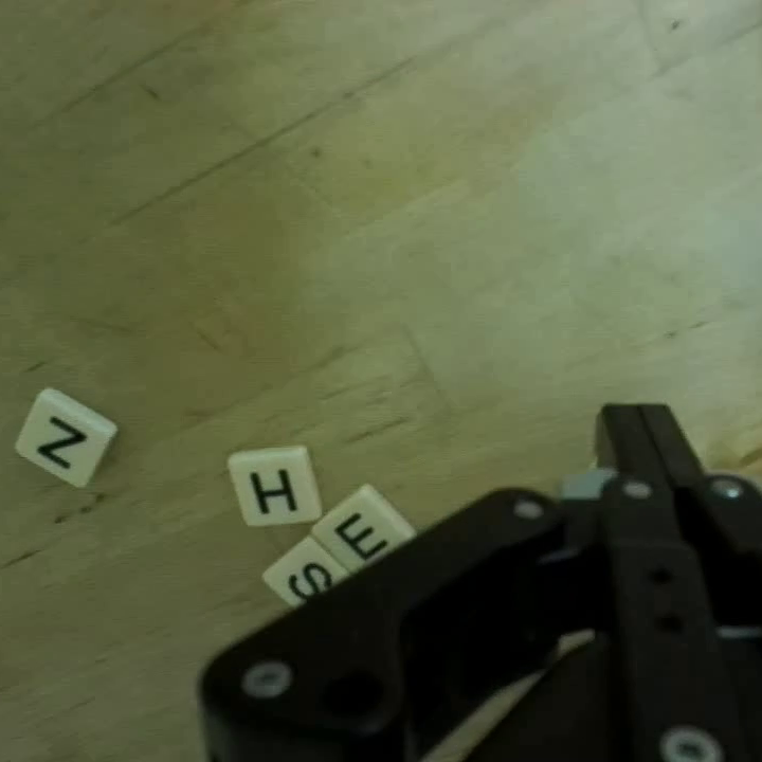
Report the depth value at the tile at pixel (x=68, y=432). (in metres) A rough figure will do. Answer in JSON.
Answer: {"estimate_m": 0.18}
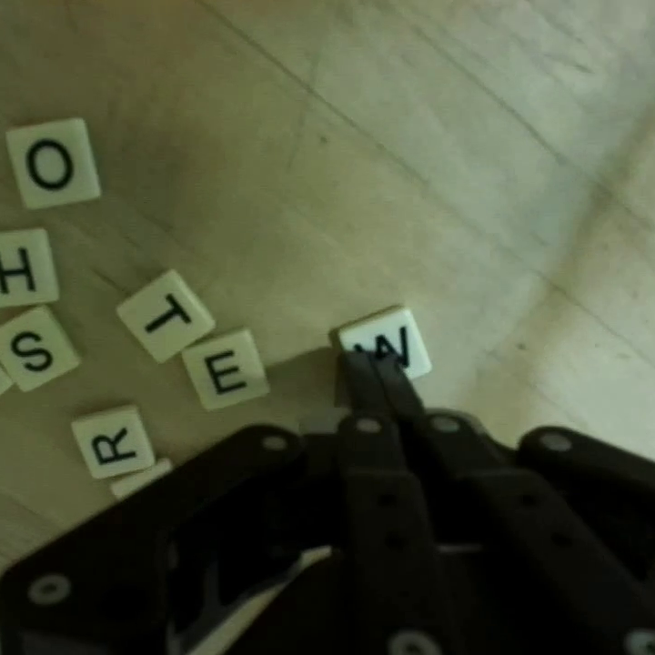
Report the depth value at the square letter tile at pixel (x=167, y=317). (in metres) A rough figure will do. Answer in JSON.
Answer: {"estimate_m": 0.17}
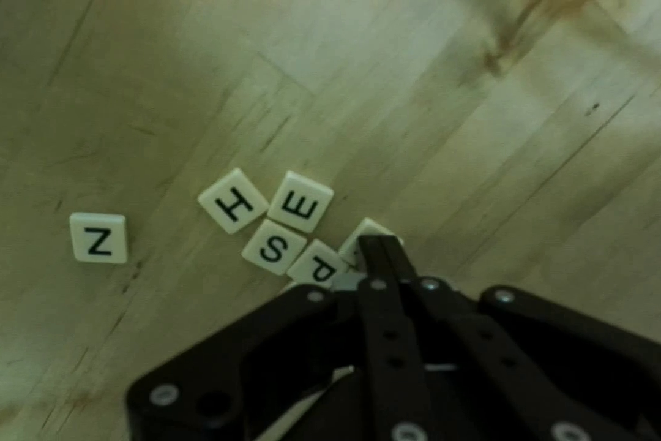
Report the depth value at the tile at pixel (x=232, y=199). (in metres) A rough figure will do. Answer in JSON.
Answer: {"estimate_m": 0.16}
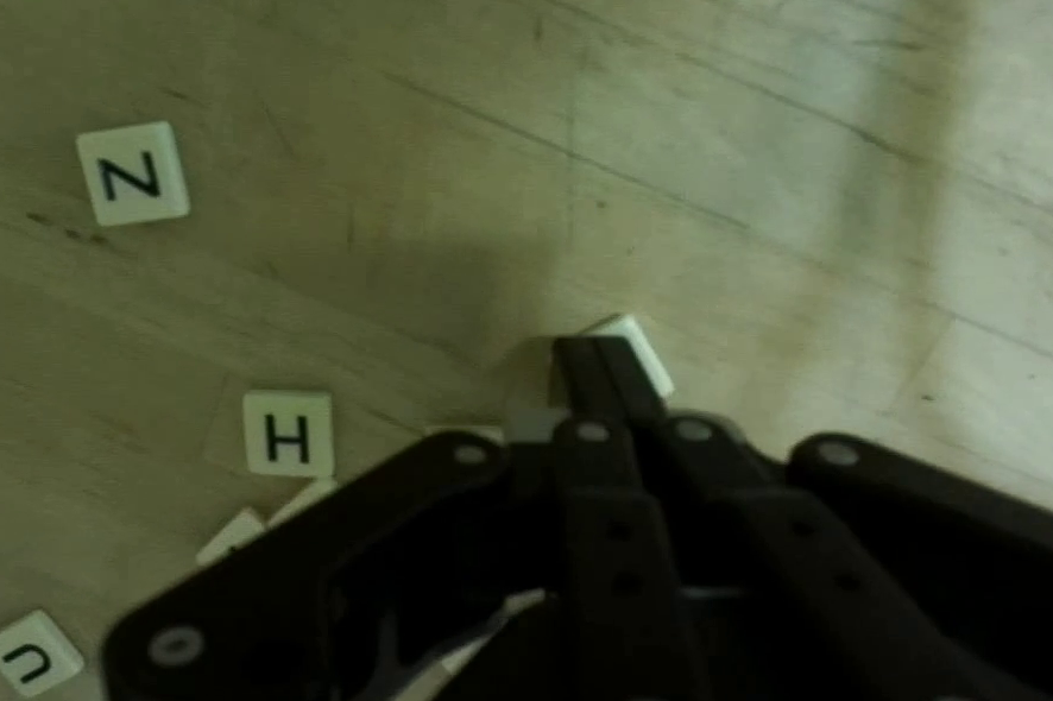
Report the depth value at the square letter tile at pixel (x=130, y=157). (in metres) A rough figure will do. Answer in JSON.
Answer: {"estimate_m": 0.17}
